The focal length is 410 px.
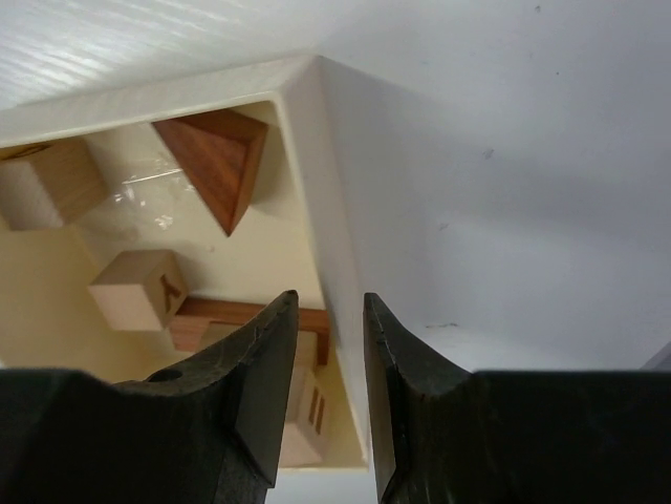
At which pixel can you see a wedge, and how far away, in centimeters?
(215, 158), 15.8 centimeters

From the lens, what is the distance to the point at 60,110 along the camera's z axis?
161 mm

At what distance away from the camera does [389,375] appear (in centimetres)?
7.5

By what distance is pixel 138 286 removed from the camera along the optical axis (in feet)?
0.639

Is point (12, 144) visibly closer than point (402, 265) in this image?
Yes

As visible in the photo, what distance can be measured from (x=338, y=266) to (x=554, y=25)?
12.1 cm

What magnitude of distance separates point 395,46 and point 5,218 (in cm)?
18.0

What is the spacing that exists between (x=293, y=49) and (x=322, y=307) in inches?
5.23

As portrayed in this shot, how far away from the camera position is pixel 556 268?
207 mm

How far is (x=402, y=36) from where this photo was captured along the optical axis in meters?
0.156

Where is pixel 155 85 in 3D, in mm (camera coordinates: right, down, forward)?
(-78, -68, 168)

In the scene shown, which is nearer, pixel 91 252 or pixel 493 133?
pixel 493 133

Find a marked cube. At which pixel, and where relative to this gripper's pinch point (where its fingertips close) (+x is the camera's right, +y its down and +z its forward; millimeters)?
[136, 289], offset (-94, 0, 46)

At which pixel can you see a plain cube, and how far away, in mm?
(47,184), 169 mm

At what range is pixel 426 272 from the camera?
215mm

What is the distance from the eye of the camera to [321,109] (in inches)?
6.49

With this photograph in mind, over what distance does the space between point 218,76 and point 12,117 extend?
9.1cm

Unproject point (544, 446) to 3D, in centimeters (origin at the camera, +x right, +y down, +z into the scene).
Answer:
(1.5, 1.4, 3.0)

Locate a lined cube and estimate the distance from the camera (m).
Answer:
(306, 415), 0.181 m

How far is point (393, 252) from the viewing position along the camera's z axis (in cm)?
21.0

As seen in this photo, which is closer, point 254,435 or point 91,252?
point 254,435
